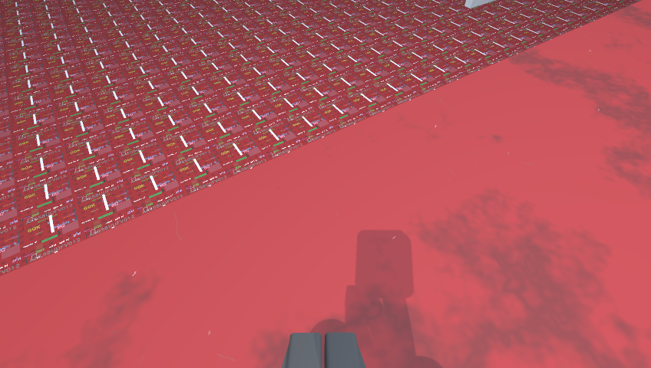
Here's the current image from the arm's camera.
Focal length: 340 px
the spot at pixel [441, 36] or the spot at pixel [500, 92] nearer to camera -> the spot at pixel [500, 92]
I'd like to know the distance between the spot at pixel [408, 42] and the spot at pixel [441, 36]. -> roughly 0.24 m
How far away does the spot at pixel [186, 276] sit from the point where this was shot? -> roughly 0.25 m
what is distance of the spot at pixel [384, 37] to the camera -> roughly 2.12 m
